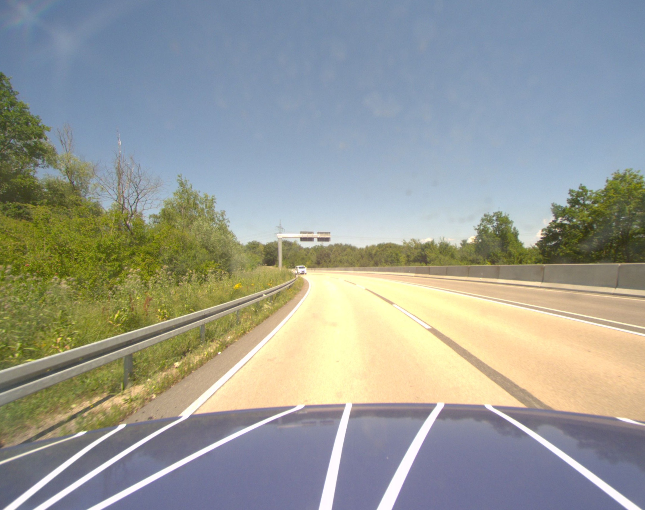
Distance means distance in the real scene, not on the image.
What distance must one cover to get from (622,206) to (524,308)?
19.0m

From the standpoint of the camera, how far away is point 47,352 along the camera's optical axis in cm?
469

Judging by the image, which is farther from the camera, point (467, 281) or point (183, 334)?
point (467, 281)

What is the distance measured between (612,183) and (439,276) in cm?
1466

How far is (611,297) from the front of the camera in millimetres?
8871

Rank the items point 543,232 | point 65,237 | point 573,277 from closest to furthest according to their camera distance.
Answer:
point 573,277 → point 65,237 → point 543,232

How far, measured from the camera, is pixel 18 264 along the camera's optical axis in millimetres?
11677

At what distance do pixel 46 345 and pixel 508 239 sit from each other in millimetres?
37553

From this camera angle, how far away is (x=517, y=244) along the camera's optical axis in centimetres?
2981

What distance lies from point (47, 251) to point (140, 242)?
6940 mm

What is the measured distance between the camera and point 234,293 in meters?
13.3

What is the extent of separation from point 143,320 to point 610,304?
43.9ft

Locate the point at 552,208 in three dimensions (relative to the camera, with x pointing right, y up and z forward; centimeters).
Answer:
(2014, 402, 2191)

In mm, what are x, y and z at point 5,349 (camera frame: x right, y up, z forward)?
(-5031, -1540, 4838)

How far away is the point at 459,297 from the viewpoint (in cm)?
1161

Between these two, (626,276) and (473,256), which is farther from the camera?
(473,256)

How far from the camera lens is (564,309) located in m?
7.54

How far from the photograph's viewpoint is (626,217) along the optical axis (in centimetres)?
1924

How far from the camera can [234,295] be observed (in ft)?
43.4

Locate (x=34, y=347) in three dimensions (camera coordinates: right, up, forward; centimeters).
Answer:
(-451, -147, 472)

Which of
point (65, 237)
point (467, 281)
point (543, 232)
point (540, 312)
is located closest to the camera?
point (540, 312)

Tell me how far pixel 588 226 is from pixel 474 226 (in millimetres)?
12112

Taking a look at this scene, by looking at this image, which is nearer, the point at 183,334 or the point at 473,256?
the point at 183,334
